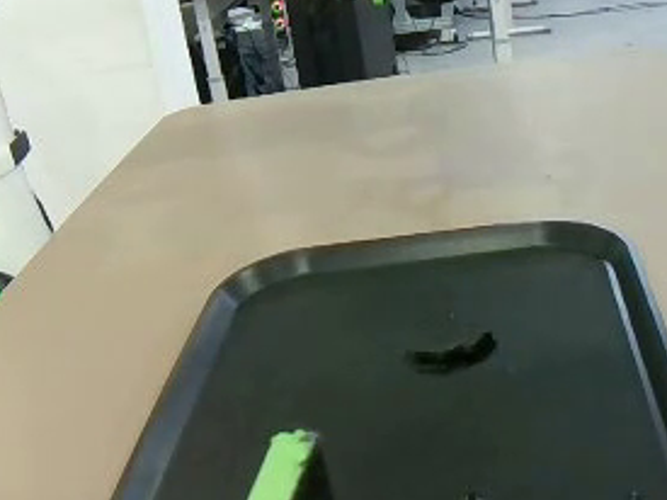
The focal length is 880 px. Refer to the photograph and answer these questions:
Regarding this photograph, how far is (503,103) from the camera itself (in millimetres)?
807

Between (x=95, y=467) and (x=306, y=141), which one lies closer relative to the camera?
(x=95, y=467)

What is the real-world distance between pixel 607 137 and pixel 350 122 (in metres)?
0.266

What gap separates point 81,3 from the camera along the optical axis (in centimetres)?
188.6

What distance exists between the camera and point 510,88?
83.6 cm

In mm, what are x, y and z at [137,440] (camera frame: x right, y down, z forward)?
(-101, 97, 439)

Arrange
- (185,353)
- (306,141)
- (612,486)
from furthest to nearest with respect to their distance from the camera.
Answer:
1. (306,141)
2. (185,353)
3. (612,486)

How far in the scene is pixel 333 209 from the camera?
0.659 meters

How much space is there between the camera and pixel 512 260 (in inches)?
20.54

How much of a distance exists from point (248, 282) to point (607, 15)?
178.43 inches

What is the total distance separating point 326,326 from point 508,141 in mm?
284

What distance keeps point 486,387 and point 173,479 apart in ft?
0.506

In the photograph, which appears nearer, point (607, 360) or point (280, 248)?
point (607, 360)

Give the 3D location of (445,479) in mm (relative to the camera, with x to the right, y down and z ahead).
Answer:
(45, 97, 364)

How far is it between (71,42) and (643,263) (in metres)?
1.706

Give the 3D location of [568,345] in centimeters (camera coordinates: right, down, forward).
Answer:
(11.5, 4.9, 42.7)

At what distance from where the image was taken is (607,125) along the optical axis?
694 millimetres

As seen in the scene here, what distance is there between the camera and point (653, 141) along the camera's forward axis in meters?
0.636

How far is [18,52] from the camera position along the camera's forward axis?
1942mm

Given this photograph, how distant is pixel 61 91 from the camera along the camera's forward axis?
6.488 ft

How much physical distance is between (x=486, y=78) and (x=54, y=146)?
4.645ft

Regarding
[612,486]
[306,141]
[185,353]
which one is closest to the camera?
[612,486]

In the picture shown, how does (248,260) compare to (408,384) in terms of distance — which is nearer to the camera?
(408,384)
